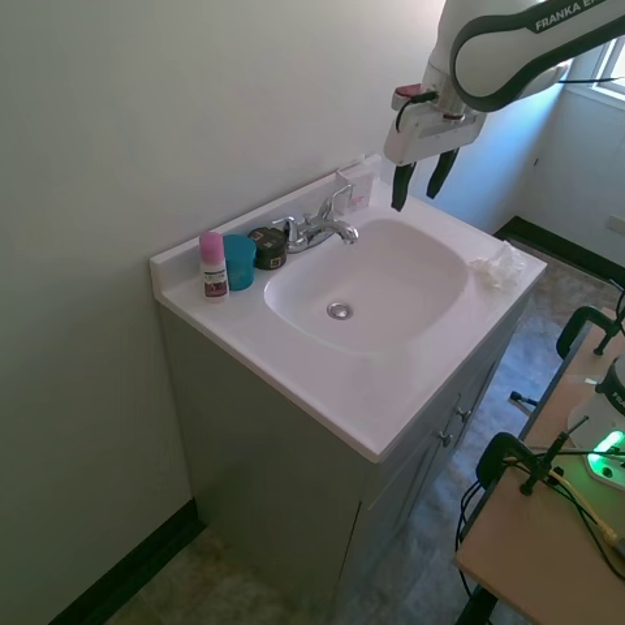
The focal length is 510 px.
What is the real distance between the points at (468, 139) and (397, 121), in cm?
17.6
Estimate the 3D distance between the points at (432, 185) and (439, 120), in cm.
15.6
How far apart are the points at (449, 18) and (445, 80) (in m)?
0.072
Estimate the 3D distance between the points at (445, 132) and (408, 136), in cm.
8.9
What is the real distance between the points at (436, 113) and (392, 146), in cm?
7.6
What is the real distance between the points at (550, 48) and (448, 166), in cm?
32.1
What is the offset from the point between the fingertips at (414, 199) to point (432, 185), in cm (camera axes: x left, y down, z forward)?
-3.3, -2.7, 1.2
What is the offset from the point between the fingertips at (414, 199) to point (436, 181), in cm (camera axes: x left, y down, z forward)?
-3.8, -3.2, 0.3
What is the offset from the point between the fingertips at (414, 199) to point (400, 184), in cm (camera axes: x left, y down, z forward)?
2.9, -1.0, -6.4
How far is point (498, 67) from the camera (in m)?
0.559
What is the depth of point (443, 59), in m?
0.683
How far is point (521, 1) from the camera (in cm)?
61.8
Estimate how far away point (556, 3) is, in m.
0.515
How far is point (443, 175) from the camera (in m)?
0.856
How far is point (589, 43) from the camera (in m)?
0.515
